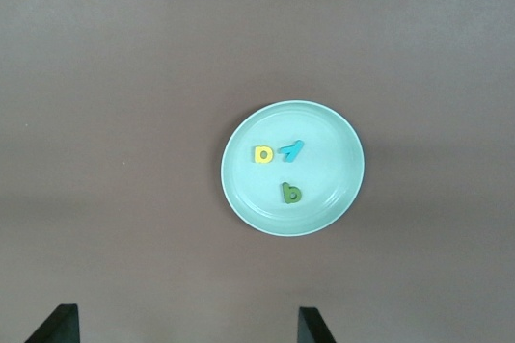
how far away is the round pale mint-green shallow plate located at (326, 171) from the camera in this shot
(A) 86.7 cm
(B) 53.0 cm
(B) 53.0 cm
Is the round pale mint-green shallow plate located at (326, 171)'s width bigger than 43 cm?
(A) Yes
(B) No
(B) No
